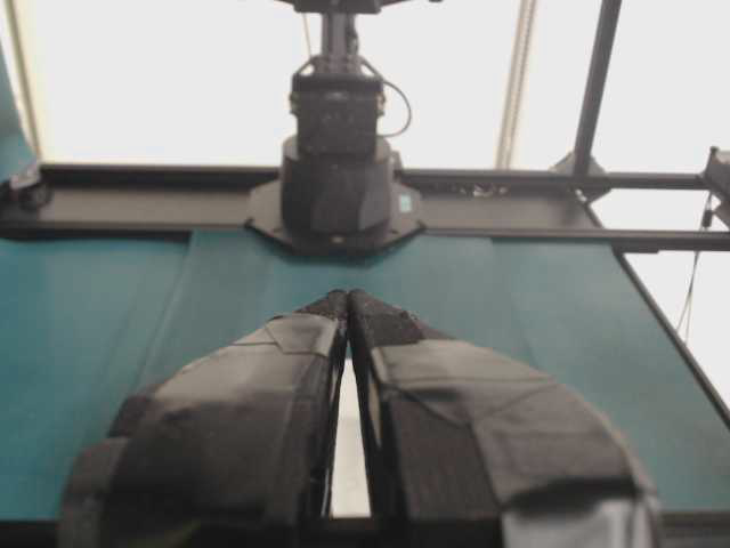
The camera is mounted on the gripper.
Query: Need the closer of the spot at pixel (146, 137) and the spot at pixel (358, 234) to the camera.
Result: The closer one is the spot at pixel (358, 234).
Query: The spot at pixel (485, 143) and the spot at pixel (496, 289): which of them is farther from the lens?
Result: the spot at pixel (485, 143)
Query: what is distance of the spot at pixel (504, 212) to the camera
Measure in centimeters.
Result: Roughly 85 cm.
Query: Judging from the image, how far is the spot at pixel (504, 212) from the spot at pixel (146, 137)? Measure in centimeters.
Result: Best guess: 77 cm.
